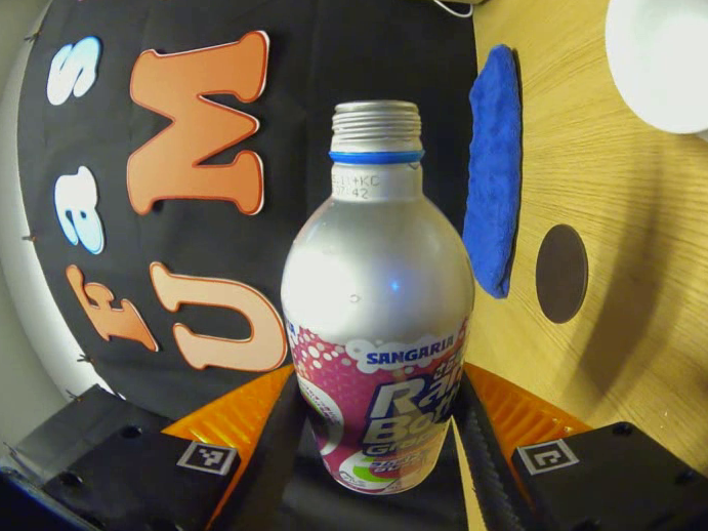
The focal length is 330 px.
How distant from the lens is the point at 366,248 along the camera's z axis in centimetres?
8.3

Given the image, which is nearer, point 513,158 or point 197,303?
point 513,158

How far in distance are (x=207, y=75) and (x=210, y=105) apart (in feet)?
0.23

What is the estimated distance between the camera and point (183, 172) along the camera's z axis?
20.92 inches

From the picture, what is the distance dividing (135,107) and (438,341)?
750mm

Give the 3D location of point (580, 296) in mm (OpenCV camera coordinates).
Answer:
(167, 31, 202)

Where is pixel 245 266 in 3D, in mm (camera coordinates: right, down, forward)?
(-204, 4, 594)

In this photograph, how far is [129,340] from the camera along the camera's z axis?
778 mm

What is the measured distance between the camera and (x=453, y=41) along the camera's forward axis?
0.42m

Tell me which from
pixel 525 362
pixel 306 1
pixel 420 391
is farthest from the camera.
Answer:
pixel 306 1

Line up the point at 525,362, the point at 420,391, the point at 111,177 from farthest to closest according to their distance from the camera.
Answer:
the point at 111,177
the point at 525,362
the point at 420,391

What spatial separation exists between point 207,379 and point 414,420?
82.7cm

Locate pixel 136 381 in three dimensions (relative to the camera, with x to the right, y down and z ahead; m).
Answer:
(-0.719, 0.457, 0.850)

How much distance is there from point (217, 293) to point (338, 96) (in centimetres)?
48.5

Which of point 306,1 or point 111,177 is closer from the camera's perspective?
point 306,1

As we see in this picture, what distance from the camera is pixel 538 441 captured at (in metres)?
0.07

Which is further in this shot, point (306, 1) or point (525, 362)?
point (306, 1)

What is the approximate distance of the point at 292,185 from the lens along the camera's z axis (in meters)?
0.52

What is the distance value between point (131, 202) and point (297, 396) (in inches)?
26.96

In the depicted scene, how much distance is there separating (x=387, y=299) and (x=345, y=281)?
1.2 centimetres

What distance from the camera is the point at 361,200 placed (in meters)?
0.09

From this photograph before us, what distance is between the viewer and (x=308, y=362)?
0.10 meters

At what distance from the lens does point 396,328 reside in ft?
0.27
